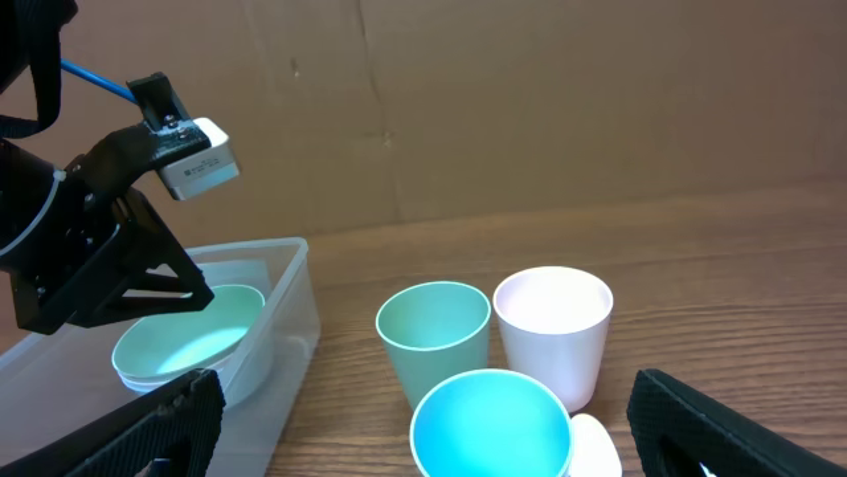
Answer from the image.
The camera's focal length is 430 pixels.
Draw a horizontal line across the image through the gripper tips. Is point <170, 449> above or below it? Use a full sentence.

In the image, point <170, 449> is below the gripper tips.

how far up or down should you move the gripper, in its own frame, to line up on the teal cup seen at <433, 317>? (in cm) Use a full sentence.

In the gripper's own frame, the vertical correction needed to align with the teal cup seen at <433, 317> is 12.3 cm down.

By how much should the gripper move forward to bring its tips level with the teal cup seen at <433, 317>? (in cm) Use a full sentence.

Ignoring sideways offset, the teal cup seen at <433, 317> is ahead of the fingertips along the approach axis by 20.4 cm.

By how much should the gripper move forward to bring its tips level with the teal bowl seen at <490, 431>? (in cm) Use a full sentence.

Ignoring sideways offset, the teal bowl seen at <490, 431> is ahead of the fingertips along the approach axis by 10.3 cm.

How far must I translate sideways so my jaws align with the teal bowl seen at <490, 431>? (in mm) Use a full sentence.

The side offset from the fingertips to the teal bowl seen at <490, 431> works out to 39 mm to the right.

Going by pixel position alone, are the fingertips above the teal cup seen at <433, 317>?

No.

